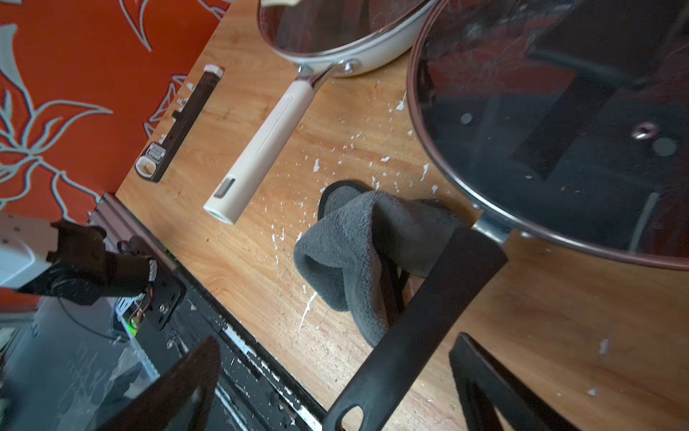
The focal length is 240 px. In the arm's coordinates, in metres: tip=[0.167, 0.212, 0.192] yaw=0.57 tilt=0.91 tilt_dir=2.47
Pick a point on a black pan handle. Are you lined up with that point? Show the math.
Black pan handle: pixel (417, 329)
Where the gripper would land if lowered vertically: (381, 335)
Error right in the image: about 0.022 m
Error up in the image: about 0.003 m
Image right, in the arm's axes = (cos(yaw), sin(yaw)) = (cos(0.57), sin(0.57)) = (0.842, 0.540)
Image up, in the arm's axes = (-sin(yaw), cos(yaw)) = (-0.540, 0.842)
Move = error right * image right + error up * image up = 0.022 * (0.842, 0.540) + 0.003 * (-0.540, 0.842) = (0.017, 0.014) m
New position = tip + move = (0.167, 0.212) + (0.017, 0.014) = (0.184, 0.226) m
Length of the move = sqrt(0.017^2 + 0.014^2) = 0.022 m
Lined up (within 0.02 m)? 0.022 >= 0.02, so no
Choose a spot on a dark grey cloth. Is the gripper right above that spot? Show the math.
Dark grey cloth: pixel (357, 242)
Where the gripper would land if lowered vertically: (381, 335)
Error right in the image: about -0.013 m
Error up in the image: about 0.057 m
Image right, in the arm's axes = (cos(yaw), sin(yaw)) = (cos(0.57), sin(0.57)) = (0.842, 0.540)
Image up, in the arm's axes = (-sin(yaw), cos(yaw)) = (-0.540, 0.842)
Move = error right * image right + error up * image up = -0.013 * (0.842, 0.540) + 0.057 * (-0.540, 0.842) = (-0.042, 0.041) m
New position = tip + move = (0.167, 0.212) + (-0.042, 0.041) = (0.125, 0.253) m
Length of the move = sqrt((-0.042)^2 + 0.041^2) = 0.059 m
Lined up (within 0.02 m)? 0.059 >= 0.02, so no
